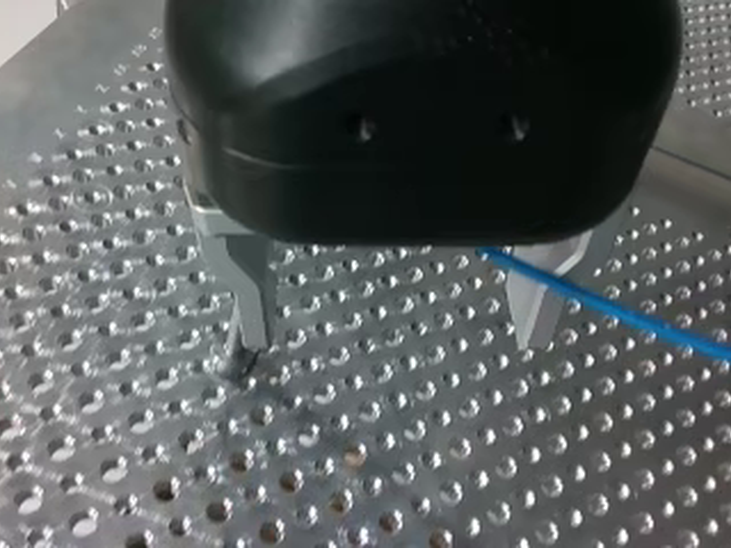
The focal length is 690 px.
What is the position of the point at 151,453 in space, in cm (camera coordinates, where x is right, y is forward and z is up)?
(-7.8, 25.0, -6.6)

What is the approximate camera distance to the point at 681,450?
1.018 ft

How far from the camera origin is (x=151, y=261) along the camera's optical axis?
304mm

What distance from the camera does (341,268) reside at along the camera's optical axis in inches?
12.85

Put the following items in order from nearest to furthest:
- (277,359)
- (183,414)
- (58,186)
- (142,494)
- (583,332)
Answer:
(142,494) < (183,414) < (277,359) < (58,186) < (583,332)

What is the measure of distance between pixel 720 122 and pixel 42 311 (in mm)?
453

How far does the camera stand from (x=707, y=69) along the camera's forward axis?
0.54 metres

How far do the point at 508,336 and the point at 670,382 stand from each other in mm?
82

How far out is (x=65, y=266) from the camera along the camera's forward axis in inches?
11.36

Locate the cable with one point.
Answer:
[656, 327]

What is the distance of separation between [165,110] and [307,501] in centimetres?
21.6

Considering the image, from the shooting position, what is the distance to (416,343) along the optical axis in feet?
1.02

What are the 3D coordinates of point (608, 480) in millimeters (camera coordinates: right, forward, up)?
(102, 292, -87)

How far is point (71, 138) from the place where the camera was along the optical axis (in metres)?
0.33

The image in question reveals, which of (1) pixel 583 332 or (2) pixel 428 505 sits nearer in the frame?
(2) pixel 428 505

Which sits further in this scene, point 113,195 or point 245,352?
point 113,195

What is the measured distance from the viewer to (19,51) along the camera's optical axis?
1.185ft

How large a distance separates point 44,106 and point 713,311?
35.8cm
